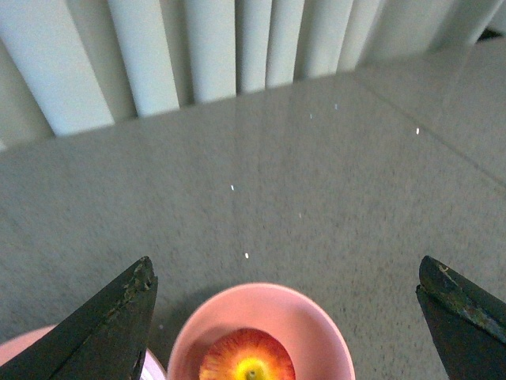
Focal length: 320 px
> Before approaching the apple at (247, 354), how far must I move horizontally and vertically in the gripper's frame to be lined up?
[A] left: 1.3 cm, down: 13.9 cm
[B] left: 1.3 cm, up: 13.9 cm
[A] left: 1.3 cm, down: 13.9 cm
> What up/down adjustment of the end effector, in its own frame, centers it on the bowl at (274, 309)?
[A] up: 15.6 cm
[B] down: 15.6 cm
[B] down: 15.6 cm
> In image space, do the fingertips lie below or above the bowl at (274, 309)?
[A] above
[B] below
[A] above
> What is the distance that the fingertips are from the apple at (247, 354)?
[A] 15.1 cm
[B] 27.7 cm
[A] 15.1 cm
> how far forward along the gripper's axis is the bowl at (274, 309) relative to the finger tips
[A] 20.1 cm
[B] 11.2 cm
[B] 11.2 cm
